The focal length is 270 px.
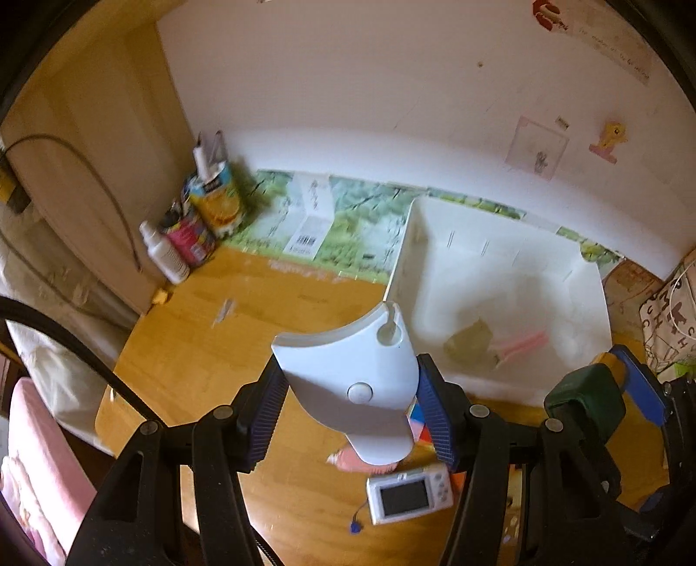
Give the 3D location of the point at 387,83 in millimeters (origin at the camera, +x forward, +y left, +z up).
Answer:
(239, -45, 241)

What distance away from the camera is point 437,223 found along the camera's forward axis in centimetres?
37.7

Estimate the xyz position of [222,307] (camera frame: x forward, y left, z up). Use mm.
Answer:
(382, 196, -25)

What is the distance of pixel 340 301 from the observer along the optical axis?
0.373 metres

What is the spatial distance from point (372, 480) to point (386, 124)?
16.15 inches

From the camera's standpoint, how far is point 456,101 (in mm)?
230

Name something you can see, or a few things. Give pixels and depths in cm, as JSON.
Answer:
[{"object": "table", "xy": [209, 357], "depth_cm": 33.8}]

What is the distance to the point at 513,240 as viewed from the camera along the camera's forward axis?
1.133 feet

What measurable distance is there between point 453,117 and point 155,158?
0.446 meters

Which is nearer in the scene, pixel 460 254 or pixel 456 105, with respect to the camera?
pixel 456 105

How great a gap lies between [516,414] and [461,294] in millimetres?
187

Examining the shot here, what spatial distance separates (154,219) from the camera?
0.350 m

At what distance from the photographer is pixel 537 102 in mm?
183

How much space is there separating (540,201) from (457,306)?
0.641ft

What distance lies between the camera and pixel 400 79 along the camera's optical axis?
0.754 feet

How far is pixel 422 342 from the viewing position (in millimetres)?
328

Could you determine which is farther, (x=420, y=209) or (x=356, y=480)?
(x=420, y=209)

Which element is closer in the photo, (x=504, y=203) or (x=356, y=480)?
(x=356, y=480)
